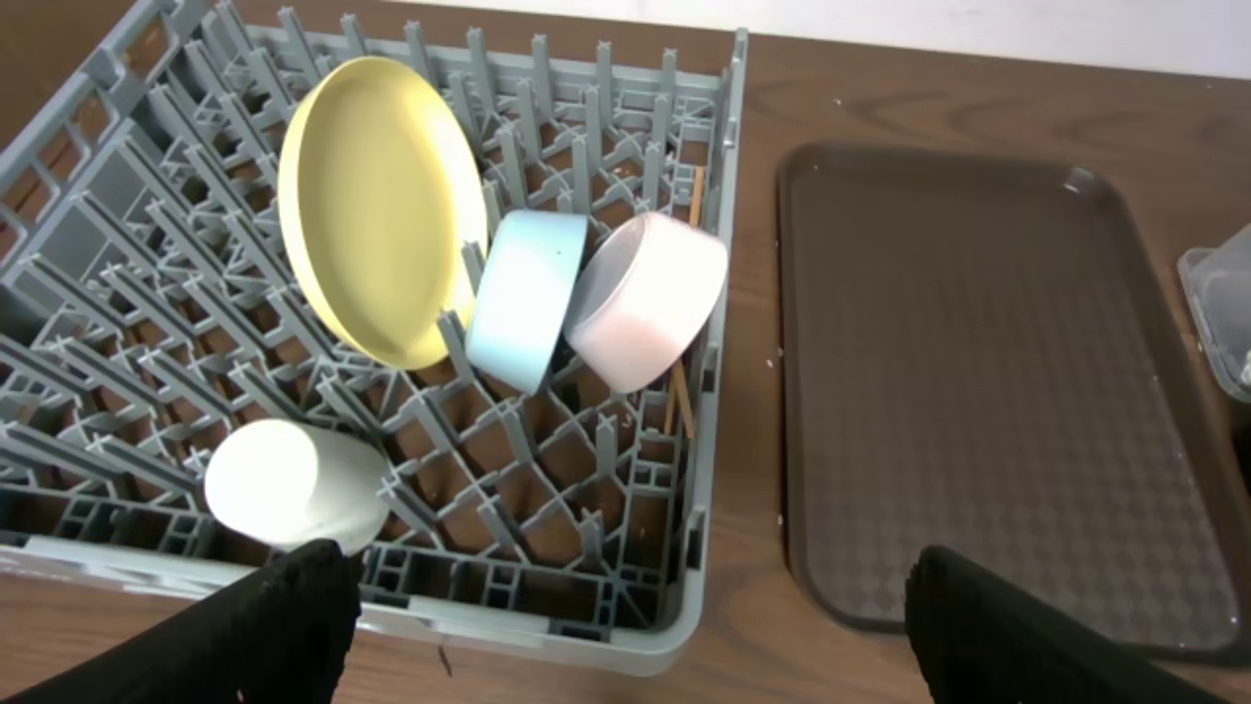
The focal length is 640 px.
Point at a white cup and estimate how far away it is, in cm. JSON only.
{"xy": [294, 478], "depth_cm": 31.9}
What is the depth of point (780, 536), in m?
0.411
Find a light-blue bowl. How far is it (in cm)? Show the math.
Position in the image: (540, 237)
Edge pixels: (499, 378), (547, 213)
Size in the image = √((547 − 499)² + (378 − 213)²) = 172 px
Real size ≈ 9.9 cm
Depth = focal length × real size ÷ size in the image = 640 × 9.9 ÷ 172 = 36.8 cm
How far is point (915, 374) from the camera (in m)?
0.469
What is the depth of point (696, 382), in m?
0.370
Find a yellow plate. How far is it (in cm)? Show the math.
Position in the image: (380, 186)
Edge pixels: (352, 62), (413, 368)
Size in the image = √((413 − 352)² + (368 − 62)²) = 312 px
Real size ≈ 17.8 cm
Depth = focal length × real size ÷ size in the image = 640 × 17.8 ÷ 312 = 36.5 cm
